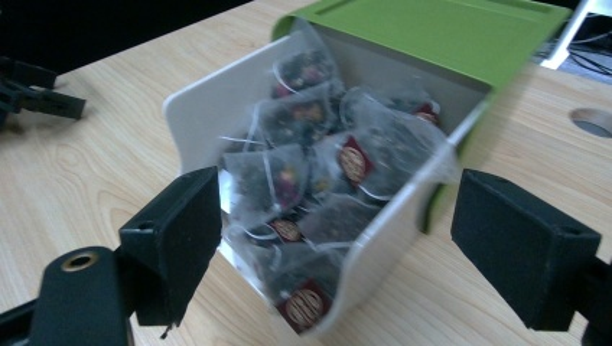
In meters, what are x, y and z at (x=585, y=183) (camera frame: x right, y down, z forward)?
(0.239, 0.010, 0.266)

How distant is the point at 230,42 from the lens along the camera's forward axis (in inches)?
18.77

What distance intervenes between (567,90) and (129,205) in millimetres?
480

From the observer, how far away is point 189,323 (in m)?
0.201

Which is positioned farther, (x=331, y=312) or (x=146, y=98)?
(x=146, y=98)

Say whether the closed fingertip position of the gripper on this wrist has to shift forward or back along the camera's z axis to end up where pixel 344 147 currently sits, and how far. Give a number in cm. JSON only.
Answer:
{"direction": "forward", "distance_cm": 3.7}

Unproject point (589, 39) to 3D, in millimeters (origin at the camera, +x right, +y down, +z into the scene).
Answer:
(1433, -672, 1576)

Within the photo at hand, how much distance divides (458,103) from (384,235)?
0.085 m

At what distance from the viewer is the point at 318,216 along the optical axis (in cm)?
16.8

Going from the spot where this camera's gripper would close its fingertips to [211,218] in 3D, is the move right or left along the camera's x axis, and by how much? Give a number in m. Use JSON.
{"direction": "left", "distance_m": 0.035}

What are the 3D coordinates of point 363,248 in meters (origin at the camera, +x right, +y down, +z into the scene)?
(0.020, 0.027, 0.111)

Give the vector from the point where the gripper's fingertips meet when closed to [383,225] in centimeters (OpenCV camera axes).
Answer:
(2.0, 1.3, 0.4)

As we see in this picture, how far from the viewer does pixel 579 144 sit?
0.980 feet

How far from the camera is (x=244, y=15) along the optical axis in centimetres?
54.9

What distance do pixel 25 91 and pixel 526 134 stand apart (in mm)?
493

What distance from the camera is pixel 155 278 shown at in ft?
0.214

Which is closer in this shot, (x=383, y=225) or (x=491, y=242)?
(x=491, y=242)

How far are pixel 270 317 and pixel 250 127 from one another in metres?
0.123

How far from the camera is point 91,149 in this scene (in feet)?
1.049

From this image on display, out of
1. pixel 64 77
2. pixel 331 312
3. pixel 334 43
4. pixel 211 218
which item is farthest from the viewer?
pixel 64 77

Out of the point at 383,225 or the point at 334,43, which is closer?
the point at 383,225

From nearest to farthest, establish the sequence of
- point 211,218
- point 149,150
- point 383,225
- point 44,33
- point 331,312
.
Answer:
point 211,218
point 383,225
point 331,312
point 149,150
point 44,33

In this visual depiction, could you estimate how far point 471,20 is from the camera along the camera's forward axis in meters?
0.203

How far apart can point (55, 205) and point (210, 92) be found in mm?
194

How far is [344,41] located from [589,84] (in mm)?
356

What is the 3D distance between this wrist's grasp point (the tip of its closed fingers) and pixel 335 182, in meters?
0.052

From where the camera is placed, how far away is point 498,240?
0.254 feet
